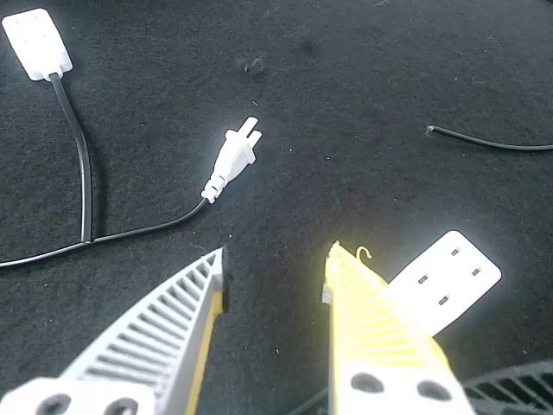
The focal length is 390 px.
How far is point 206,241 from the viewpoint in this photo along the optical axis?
8.09 inches

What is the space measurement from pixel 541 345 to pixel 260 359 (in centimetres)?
13.0

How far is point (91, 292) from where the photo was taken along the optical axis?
0.187 metres

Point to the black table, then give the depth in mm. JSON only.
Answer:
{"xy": [363, 78], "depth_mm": 287}

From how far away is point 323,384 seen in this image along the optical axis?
0.169m

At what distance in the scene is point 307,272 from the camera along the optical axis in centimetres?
19.8

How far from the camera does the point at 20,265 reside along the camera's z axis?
19.3 centimetres

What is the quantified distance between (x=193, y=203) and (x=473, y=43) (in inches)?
10.23

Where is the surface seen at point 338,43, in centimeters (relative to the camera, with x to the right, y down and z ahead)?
(5.6, -12.4, 30.9)

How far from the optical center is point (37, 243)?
0.658ft

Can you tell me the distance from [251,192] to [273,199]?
0.013 meters

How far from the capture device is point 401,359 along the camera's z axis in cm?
8.1

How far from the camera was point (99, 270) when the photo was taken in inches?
7.62

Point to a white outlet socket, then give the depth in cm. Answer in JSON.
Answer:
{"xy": [445, 280], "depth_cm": 17.6}

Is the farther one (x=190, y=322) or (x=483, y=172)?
(x=483, y=172)

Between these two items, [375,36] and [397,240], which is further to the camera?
[375,36]

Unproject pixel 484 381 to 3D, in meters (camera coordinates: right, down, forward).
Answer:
(0.053, 0.044, 0.096)

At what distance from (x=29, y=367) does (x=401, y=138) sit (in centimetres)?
23.5

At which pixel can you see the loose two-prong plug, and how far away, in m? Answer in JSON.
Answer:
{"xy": [235, 156], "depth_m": 0.218}

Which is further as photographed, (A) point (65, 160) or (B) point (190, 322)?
(A) point (65, 160)
